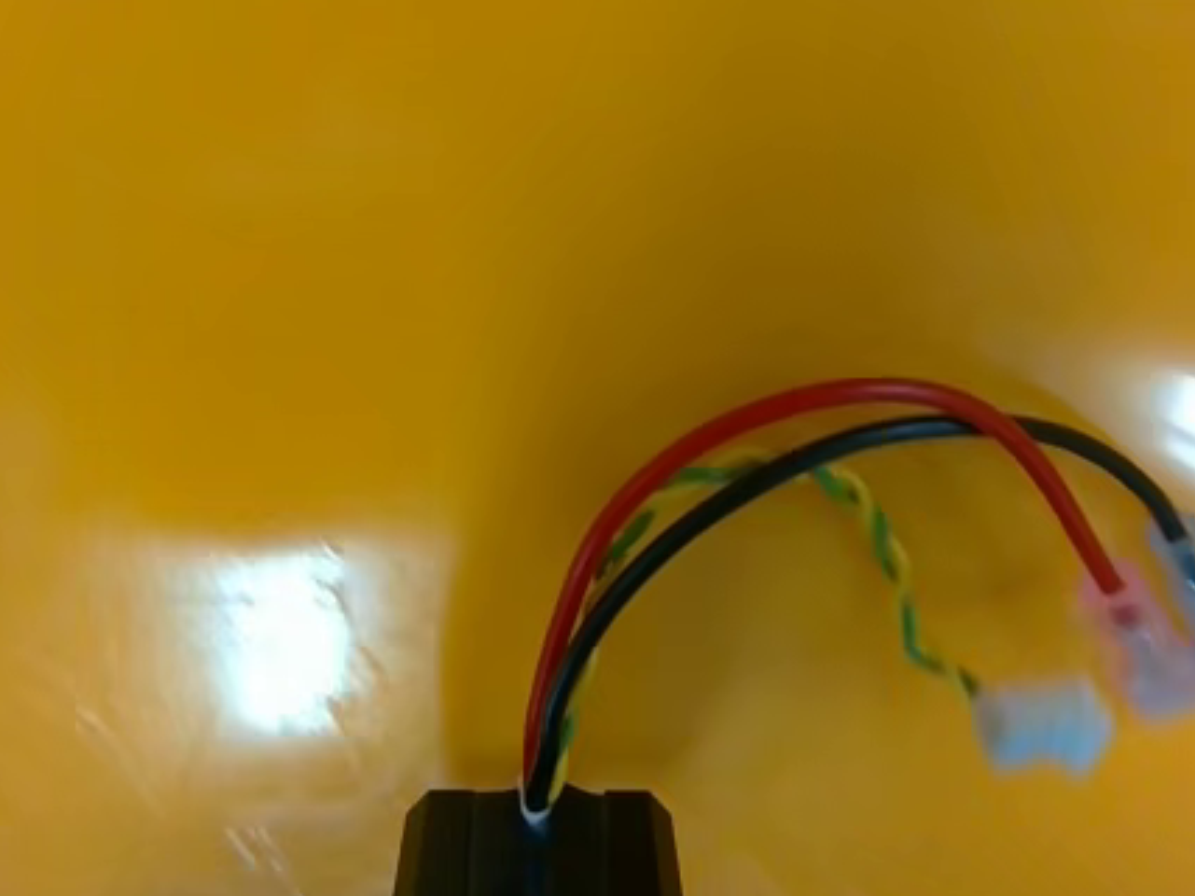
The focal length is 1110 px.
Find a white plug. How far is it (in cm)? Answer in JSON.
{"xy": [1073, 726], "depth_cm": 10.9}
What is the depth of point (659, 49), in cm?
8.0
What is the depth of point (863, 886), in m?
0.118
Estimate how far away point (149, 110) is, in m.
0.081
